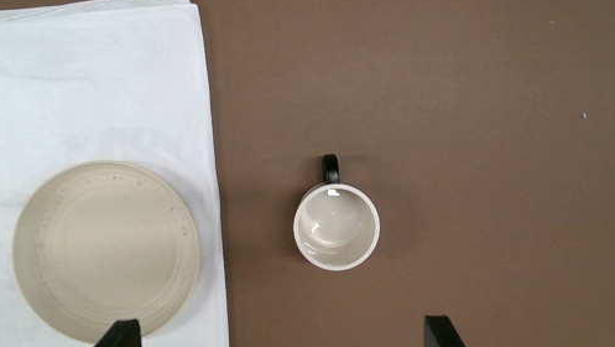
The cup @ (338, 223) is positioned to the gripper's right.
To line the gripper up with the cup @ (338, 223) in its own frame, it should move 1.8 in right and 3.2 in down.
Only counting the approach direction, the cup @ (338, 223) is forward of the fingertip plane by 17.1 in.
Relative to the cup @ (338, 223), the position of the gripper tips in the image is lower.
